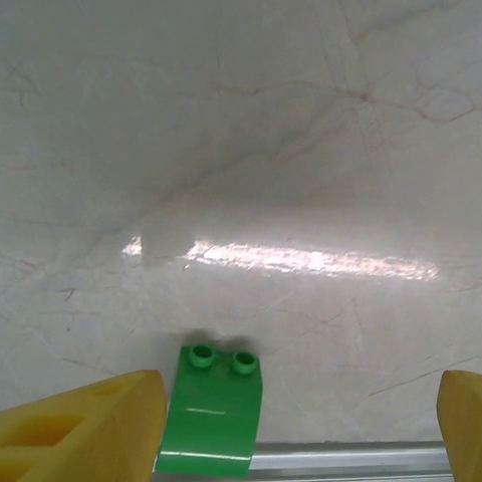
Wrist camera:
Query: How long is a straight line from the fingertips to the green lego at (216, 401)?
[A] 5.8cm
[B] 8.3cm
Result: [A] 5.8cm
